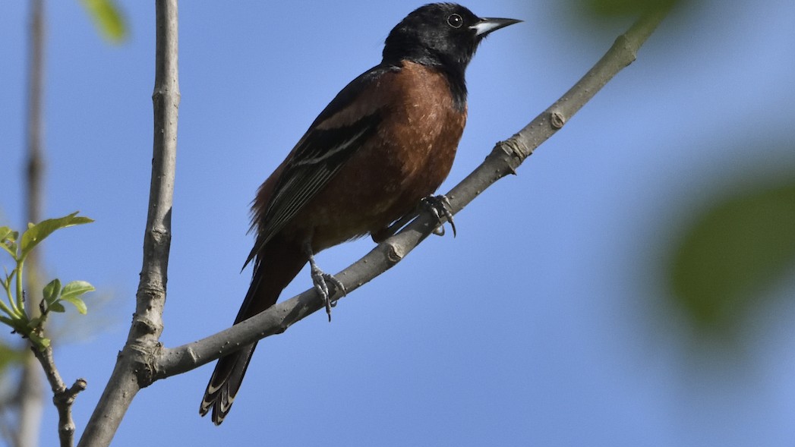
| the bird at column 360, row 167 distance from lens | 48cm |
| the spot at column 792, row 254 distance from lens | 21cm |
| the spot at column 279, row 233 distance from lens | 48cm |
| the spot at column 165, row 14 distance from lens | 33cm |
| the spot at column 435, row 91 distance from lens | 49cm |
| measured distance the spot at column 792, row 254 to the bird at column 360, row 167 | 28cm |
